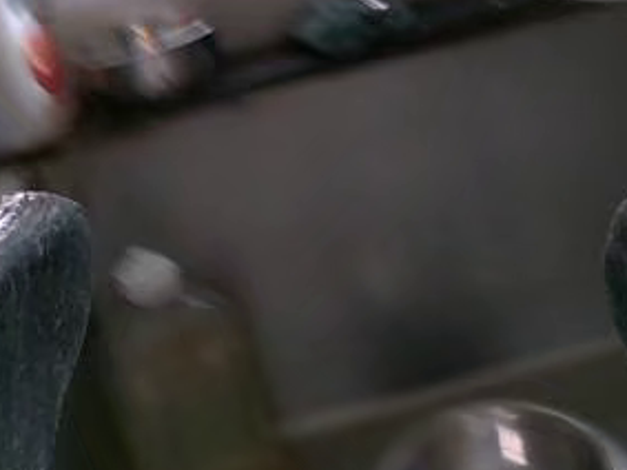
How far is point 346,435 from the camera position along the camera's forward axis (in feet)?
1.807

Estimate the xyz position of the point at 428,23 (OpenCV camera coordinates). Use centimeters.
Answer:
(6.2, -11.4, 47.2)

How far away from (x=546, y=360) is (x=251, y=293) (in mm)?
189

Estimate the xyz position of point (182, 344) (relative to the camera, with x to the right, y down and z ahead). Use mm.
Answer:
(-69, 57, 469)

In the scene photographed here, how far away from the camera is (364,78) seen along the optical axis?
18.74 inches

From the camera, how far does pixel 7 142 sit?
0.453 meters

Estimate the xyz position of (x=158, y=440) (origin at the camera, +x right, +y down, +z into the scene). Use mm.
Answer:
(-84, 110, 487)

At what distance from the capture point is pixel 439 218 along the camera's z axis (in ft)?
1.701

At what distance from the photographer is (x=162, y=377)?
1.547ft

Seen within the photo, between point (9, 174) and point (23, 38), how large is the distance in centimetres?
7.0

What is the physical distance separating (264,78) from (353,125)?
0.056m

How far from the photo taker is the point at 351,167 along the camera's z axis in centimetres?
49.9

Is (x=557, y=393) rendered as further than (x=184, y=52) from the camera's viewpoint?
Yes

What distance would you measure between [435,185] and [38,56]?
0.755 ft

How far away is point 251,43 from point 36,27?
0.120 meters

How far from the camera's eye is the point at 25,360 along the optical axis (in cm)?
7.9

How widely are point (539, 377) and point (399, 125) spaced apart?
0.184 m

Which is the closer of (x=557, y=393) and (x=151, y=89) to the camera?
(x=151, y=89)

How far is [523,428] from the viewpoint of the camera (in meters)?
0.486

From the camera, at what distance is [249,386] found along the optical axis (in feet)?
1.629
